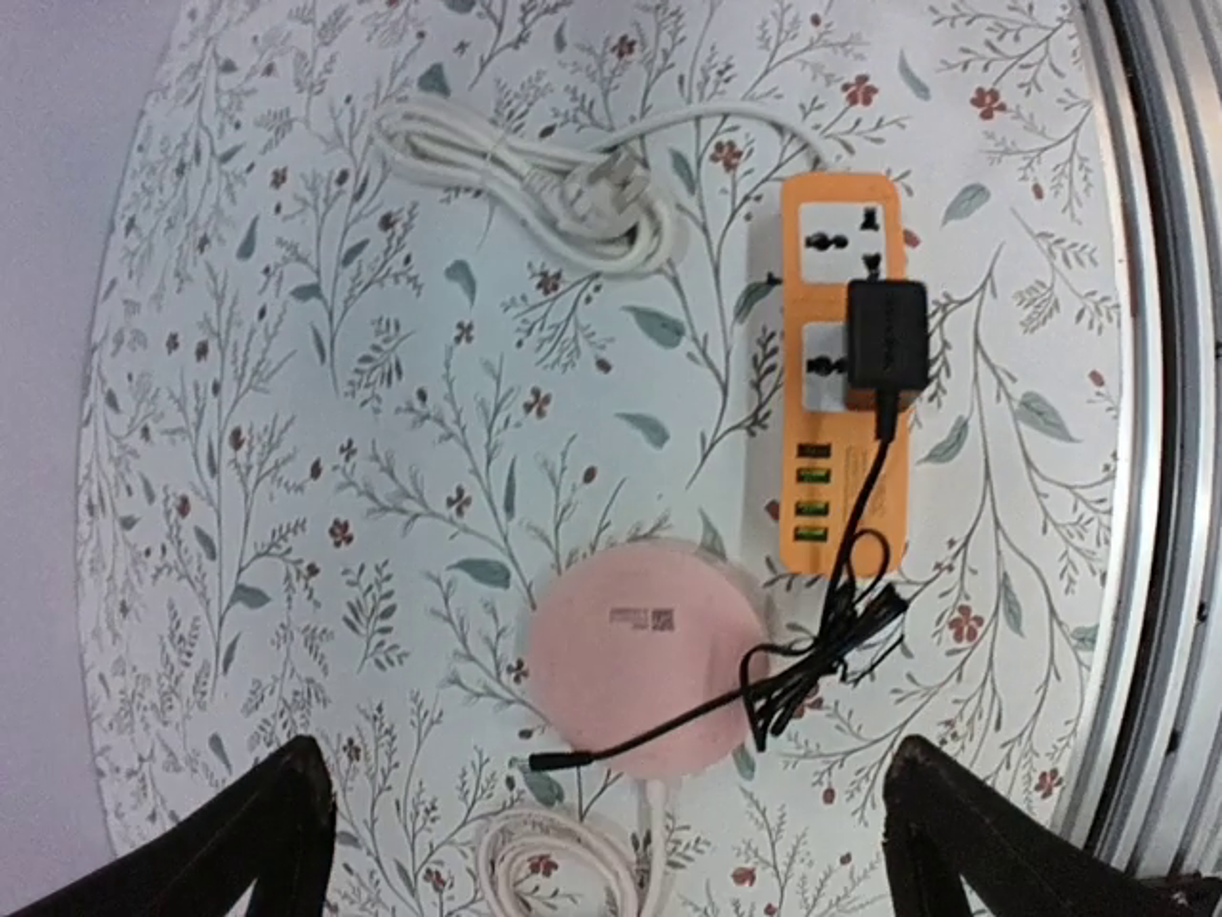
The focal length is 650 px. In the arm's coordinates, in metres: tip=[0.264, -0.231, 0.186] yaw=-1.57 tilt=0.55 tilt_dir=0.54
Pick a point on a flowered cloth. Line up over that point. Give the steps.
Flowered cloth: pixel (308, 440)
Where the gripper would land: (729, 601)
Offset right in the image: about -0.237 m
Offset up in the image: about 0.065 m
Image right, in the arm's axes = (cos(yaw), sin(yaw)) = (cos(-1.57), sin(-1.57)) = (0.001, -1.000)
Image up, in the arm's axes = (-sin(yaw), cos(yaw)) = (1.000, 0.001)
Move = offset right * image right + offset up * image up = -0.237 * (0.001, -1.000) + 0.065 * (1.000, 0.001) = (0.065, 0.237) m
Goal = tip + move = (0.264, -0.231) + (0.065, 0.237) = (0.329, 0.006) m
Length of the move = sqrt(0.065^2 + 0.237^2) = 0.246 m
Lined up before the move (within 0.02 m)? 0.246 >= 0.02, so no
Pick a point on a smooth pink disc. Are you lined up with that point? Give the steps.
Smooth pink disc: pixel (640, 652)
Where the gripper would land: (729, 601)
Offset right in the image: about -0.035 m
Offset up in the image: about -0.023 m
Image right, in the arm's axes = (cos(yaw), sin(yaw)) = (cos(-1.57), sin(-1.57)) = (0.001, -1.000)
Image up, in the arm's axes = (-sin(yaw), cos(yaw)) = (1.000, 0.001)
Move = offset right * image right + offset up * image up = -0.035 * (0.001, -1.000) + (-0.023) * (1.000, 0.001) = (-0.023, 0.035) m
Goal = tip + move = (0.264, -0.231) + (-0.023, 0.035) = (0.241, -0.196) m
Length of the move = sqrt((-0.023)^2 + 0.035^2) = 0.042 m
Lined up (within 0.02 m)? 0.042 >= 0.02, so no
